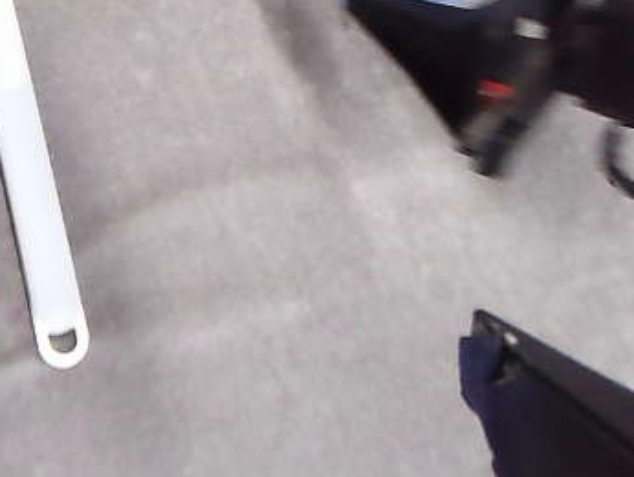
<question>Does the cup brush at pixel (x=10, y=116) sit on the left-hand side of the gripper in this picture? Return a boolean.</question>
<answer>true</answer>
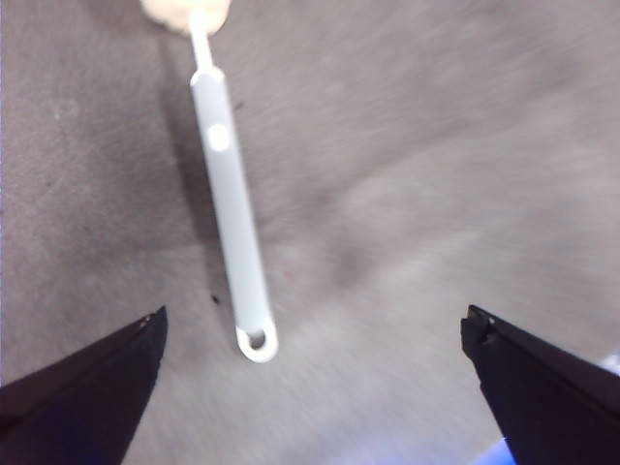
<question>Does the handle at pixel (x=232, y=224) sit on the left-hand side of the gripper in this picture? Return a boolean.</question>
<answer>true</answer>
